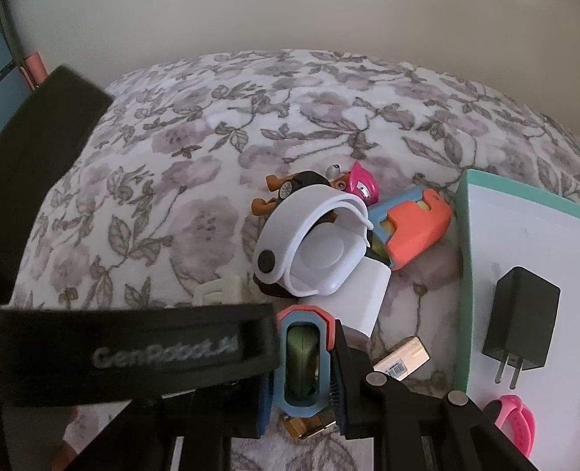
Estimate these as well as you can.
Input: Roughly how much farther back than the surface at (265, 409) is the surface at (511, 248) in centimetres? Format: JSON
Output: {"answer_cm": 8.4}
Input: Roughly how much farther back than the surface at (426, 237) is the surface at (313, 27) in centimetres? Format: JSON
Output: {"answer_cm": 23.4}
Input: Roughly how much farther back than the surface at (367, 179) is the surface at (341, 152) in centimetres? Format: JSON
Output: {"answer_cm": 6.2}
